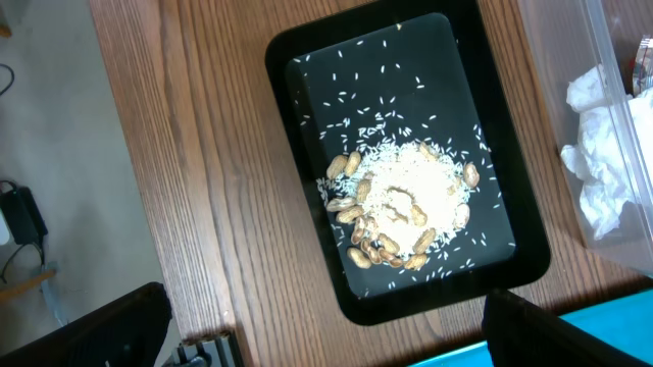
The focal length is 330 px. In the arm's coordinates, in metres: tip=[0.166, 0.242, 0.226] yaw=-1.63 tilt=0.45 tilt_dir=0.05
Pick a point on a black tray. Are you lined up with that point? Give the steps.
Black tray: at (443, 40)
Where the gripper would land: (338, 216)
Error right in the image: about 0.099 m
Error up in the image: about 0.170 m
Image right, in the arm's axes = (cos(yaw), sin(yaw)) = (cos(-1.63), sin(-1.63)) = (-0.059, -0.998)
Image up, in the arm's axes = (-sin(yaw), cos(yaw)) = (0.998, -0.059)
Move = error right * image right + error up * image up = 0.099 * (-0.059, -0.998) + 0.170 * (0.998, -0.059) = (0.164, -0.109) m
Goal = tip + move = (0.166, 0.242) + (0.164, -0.109) = (0.330, 0.133) m
Length of the move = sqrt(0.164^2 + (-0.109)^2) = 0.197 m
Lined up (within 0.02 m)? 0.197 >= 0.02, so no
